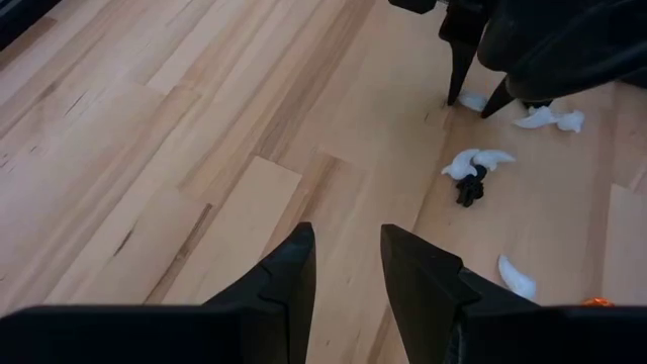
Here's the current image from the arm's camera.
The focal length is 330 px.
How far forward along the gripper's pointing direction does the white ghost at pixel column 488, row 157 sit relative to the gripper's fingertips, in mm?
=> about 157 mm
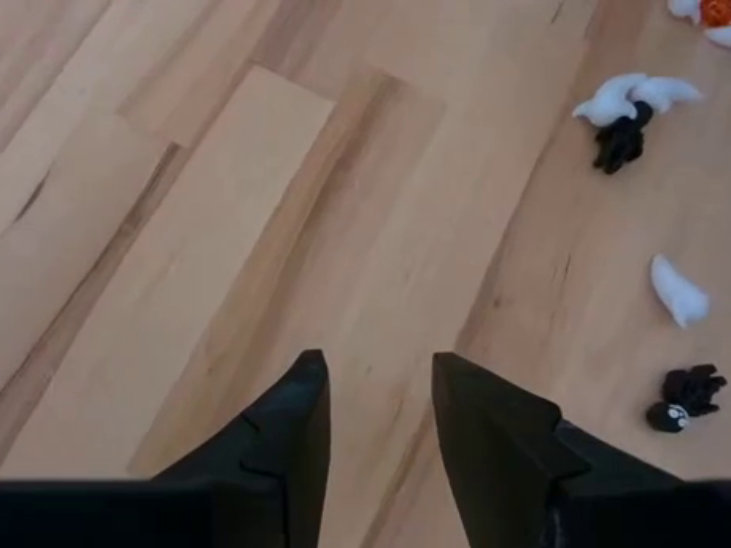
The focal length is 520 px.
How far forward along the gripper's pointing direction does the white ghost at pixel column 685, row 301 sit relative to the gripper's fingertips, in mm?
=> about 105 mm
